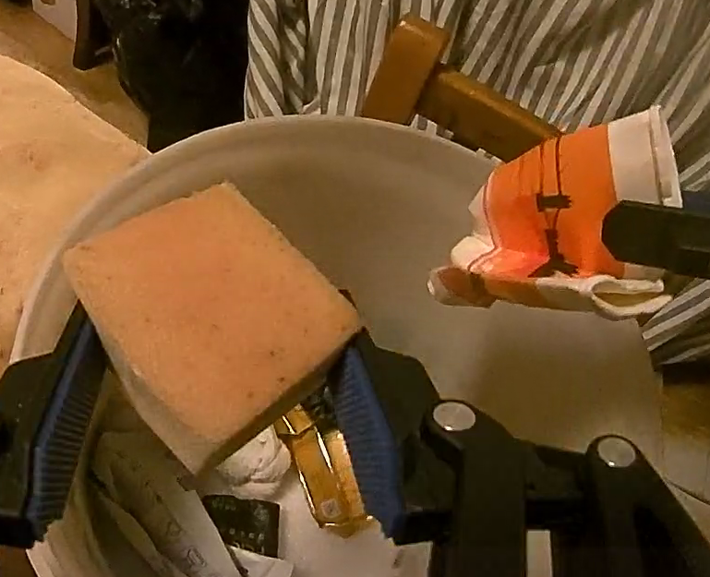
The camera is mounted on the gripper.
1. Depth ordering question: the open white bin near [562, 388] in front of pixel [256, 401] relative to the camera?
no
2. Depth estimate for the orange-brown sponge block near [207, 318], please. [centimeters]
approx. 9.7 centimetres
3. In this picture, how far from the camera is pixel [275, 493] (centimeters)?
approx. 31.5 centimetres
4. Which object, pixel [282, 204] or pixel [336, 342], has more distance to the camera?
pixel [282, 204]
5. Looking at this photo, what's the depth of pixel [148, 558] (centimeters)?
approx. 25.9 centimetres
